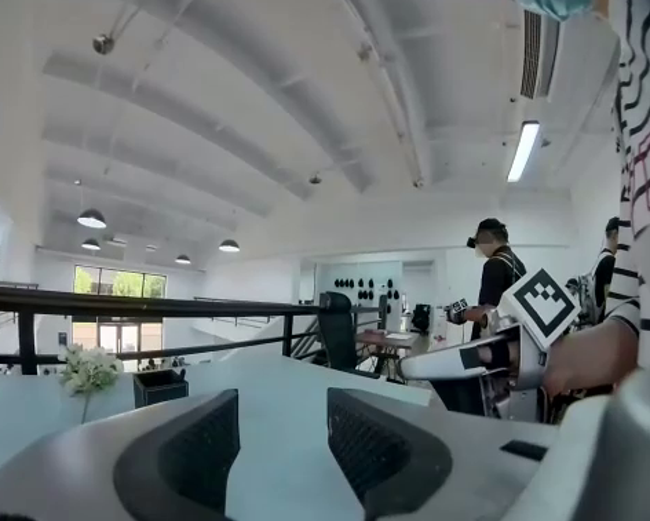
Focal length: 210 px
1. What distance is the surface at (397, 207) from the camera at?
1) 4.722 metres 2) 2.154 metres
1
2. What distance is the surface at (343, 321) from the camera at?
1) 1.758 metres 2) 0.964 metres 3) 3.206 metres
1
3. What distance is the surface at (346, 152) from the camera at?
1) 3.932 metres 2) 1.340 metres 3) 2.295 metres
1
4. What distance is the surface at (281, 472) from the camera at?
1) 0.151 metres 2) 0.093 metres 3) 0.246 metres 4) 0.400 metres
3
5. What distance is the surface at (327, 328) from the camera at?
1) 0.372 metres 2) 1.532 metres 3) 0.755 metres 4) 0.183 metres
2
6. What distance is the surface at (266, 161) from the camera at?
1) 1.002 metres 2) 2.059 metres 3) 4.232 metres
3
